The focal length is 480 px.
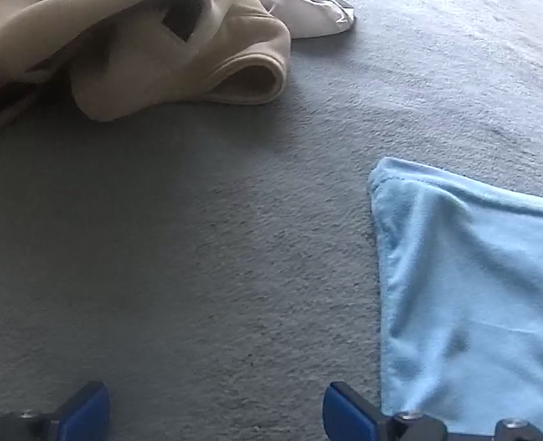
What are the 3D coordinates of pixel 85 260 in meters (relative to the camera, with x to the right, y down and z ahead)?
(-0.076, 0.015, 0.185)

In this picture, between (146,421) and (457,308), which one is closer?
(146,421)

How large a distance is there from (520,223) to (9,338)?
266mm

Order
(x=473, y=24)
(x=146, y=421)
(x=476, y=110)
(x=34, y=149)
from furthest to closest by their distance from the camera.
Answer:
(x=473, y=24) → (x=476, y=110) → (x=34, y=149) → (x=146, y=421)

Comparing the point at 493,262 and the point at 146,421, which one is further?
the point at 493,262

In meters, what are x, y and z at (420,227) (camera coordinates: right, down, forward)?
(0.071, 0.002, 0.221)

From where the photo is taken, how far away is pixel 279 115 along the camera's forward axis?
27.8 cm

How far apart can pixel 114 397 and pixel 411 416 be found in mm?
101

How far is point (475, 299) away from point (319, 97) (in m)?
0.16

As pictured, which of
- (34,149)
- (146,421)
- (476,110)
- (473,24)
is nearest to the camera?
(146,421)

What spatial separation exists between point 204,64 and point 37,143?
4.01 inches

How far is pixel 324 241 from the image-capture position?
0.728 feet

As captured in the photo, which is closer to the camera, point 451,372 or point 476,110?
point 451,372

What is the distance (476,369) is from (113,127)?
0.21 metres

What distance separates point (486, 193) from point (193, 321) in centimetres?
18.4

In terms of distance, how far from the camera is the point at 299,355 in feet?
0.59

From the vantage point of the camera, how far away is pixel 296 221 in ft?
0.74

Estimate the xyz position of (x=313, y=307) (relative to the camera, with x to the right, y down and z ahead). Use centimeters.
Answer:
(1.8, 3.6, 19.7)

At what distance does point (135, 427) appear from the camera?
0.479 feet

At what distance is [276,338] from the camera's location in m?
0.18

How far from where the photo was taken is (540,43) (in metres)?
0.57

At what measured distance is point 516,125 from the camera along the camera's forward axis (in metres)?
0.36

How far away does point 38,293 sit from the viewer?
16.9cm
